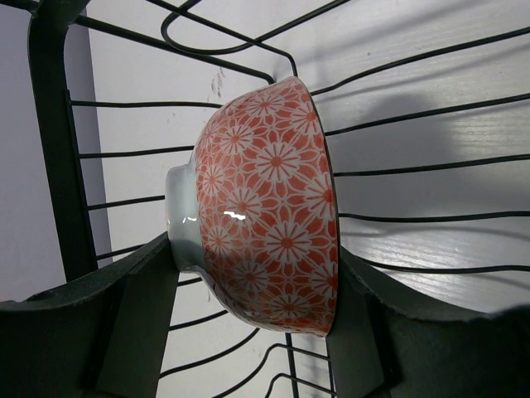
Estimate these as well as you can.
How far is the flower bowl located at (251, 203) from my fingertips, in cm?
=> That's about 5.0 cm.
